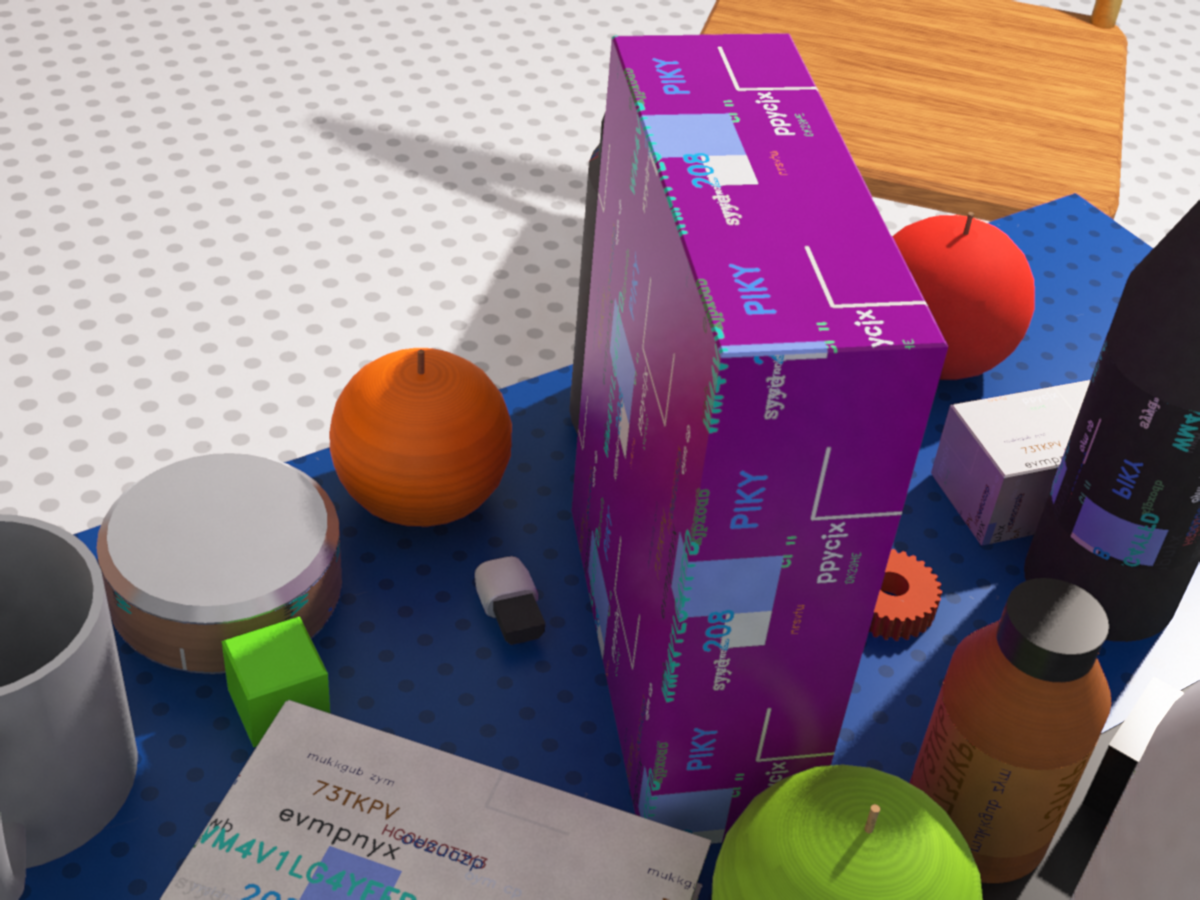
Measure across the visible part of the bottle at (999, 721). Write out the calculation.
True span ≈ 4.8 cm
Edge pixels: (939, 695), (1088, 759)
Apparent span = sqrt((1088 - 939)^2 + (759 - 695)^2) = 162 px
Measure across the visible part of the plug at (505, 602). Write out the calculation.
True span ≈ 2.0 cm
Edge pixels: (485, 611), (536, 590)
Apparent span = sqrt((536 - 485)^2 + (611 - 590)^2) = 55 px
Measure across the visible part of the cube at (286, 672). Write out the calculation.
True span ≈ 3.2 cm
Edge pixels: (232, 697), (319, 658)
Apparent span = sqrt((319 - 232)^2 + (697 - 658)^2) = 95 px
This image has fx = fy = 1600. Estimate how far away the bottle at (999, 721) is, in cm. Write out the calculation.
Depth = focal length * true span / apparent span = 1600 * 4.8 / 162 = 47.4 cm
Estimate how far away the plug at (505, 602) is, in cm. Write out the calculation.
Depth = focal length * true span / apparent span = 1600 * 2.0 / 55 = 58.2 cm
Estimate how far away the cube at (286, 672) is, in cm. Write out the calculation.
Depth = focal length * true span / apparent span = 1600 * 3.2 / 95 = 53.9 cm
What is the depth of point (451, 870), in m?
0.48
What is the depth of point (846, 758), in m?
0.56
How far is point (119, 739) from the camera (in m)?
0.51
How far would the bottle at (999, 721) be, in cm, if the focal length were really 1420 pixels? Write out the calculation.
Depth = focal length * true span / apparent span = 1420 * 4.8 / 162 = 42.1 cm
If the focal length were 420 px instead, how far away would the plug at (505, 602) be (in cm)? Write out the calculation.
Depth = focal length * true span / apparent span = 420 * 2.0 / 55 = 15.3 cm
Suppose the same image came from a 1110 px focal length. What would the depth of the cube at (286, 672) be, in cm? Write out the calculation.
Depth = focal length * true span / apparent span = 1110 * 3.2 / 95 = 37.4 cm
